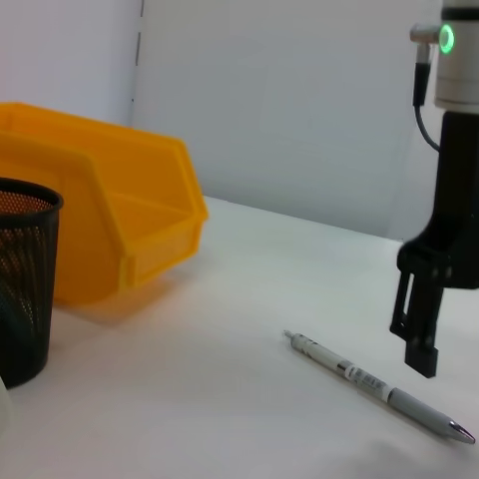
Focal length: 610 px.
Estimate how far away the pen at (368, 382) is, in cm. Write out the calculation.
Physical span ≈ 14.7 cm
Opposite edges: (285, 333), (472, 443)
Span in pixels = sqrt((472 - 285)^2 + (443 - 333)^2) = 217 px
Distance = focal length * physical span / span in pixels = 610 * 14.7 / 217 = 41.3 cm
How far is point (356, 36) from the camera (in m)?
0.790
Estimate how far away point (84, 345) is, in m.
0.406
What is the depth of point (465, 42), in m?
0.290
